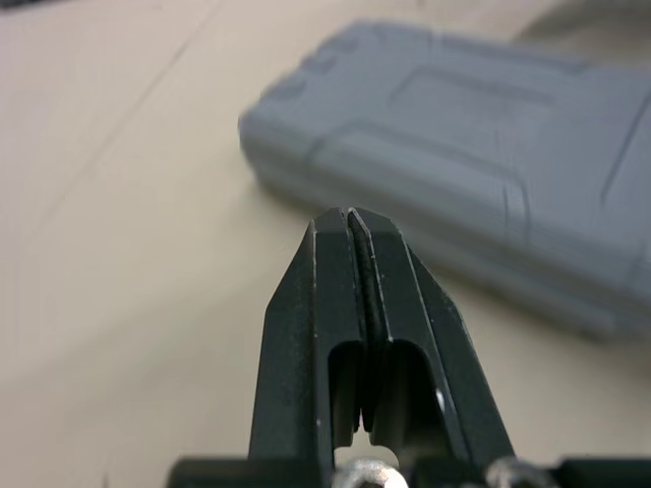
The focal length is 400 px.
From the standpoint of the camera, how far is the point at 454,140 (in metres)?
0.147

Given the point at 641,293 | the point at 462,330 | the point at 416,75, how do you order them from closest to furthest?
the point at 462,330 → the point at 641,293 → the point at 416,75

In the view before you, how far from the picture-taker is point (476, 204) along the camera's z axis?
128mm

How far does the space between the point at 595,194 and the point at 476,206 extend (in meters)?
0.039

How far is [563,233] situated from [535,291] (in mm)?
25

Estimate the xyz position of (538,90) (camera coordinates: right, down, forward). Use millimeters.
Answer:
(85, -60, 157)

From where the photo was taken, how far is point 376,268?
0.066 m

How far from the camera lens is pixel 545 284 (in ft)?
0.425

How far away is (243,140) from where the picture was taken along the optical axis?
0.190 m

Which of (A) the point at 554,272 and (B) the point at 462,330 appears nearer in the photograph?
(B) the point at 462,330

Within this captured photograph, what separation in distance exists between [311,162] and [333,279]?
0.343 ft

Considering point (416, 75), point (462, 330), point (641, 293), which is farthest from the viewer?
point (416, 75)

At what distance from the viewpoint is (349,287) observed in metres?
0.063

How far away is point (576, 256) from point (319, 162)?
95mm

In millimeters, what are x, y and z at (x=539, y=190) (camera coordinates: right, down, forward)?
(70, -17, 129)

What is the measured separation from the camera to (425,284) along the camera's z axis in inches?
2.60

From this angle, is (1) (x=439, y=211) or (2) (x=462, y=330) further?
(1) (x=439, y=211)

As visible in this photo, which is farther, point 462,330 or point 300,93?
point 300,93

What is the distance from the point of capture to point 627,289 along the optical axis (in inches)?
4.63

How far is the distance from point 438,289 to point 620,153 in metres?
0.115

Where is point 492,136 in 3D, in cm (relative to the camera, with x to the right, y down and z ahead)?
(6.1, -3.9, 14.6)

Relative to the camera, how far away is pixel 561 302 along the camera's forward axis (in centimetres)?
13.3

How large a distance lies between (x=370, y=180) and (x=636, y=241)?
0.276ft
